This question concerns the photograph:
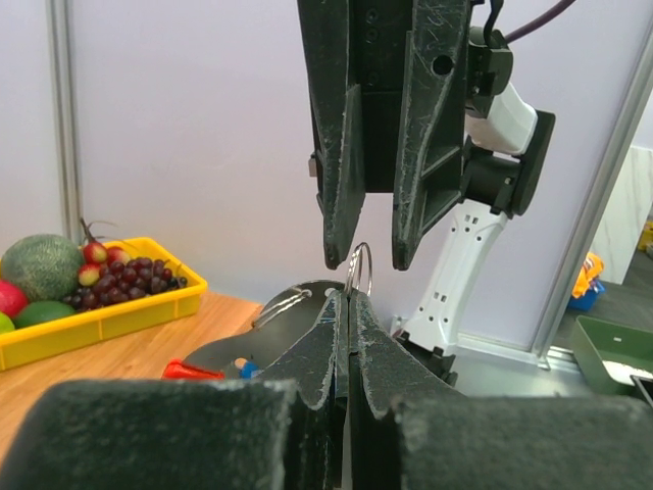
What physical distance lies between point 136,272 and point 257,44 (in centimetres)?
44.8

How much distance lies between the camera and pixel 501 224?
1.757ft

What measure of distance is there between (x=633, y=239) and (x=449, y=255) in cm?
389.8

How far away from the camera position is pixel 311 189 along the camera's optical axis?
2.828 ft

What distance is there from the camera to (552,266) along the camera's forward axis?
31.66 inches

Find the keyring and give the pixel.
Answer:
[358,267]

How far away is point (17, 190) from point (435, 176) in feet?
3.110

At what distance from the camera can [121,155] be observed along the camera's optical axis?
92.9 cm

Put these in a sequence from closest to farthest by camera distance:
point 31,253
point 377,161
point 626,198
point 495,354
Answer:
point 377,161
point 31,253
point 495,354
point 626,198

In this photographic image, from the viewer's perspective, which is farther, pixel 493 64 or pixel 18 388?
pixel 18 388

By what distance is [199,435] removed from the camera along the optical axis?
0.106ft

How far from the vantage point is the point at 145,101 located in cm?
87.9

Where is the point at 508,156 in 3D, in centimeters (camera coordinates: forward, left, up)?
(52.2, -22.1, 10.7)

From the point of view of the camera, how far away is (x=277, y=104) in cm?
82.4

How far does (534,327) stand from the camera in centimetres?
85.2

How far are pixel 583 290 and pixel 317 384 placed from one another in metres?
3.321

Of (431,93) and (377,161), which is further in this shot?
(377,161)

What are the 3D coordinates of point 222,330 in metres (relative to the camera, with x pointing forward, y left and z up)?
(0.791, 0.182, -0.151)
